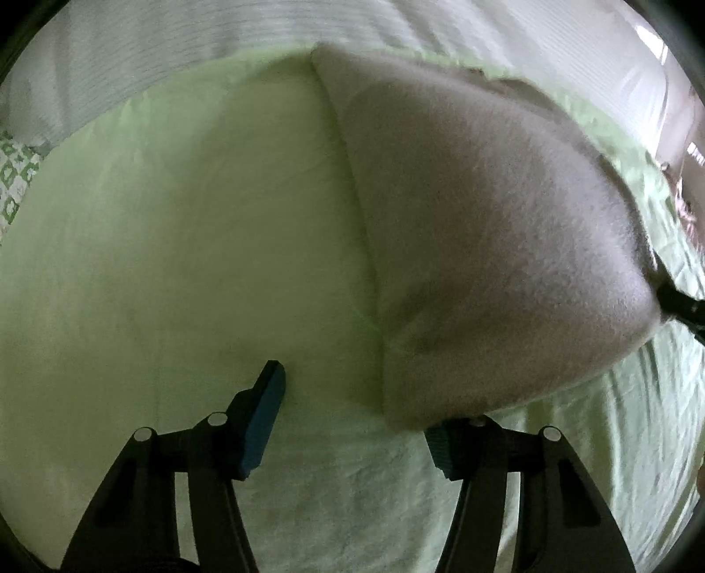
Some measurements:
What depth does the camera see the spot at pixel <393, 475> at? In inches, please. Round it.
I'd say 4 in.
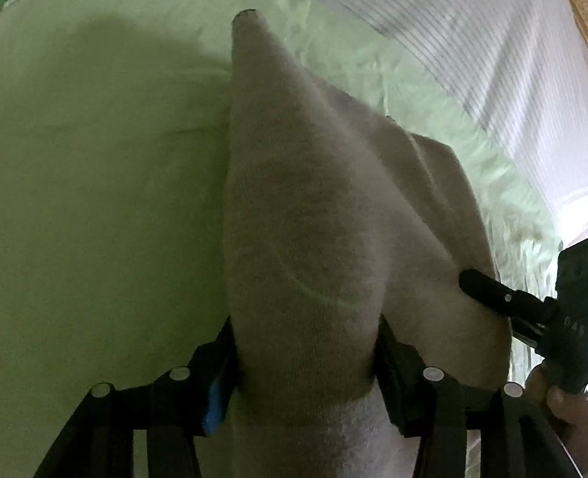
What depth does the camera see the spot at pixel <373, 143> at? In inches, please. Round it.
I'd say 8 in.
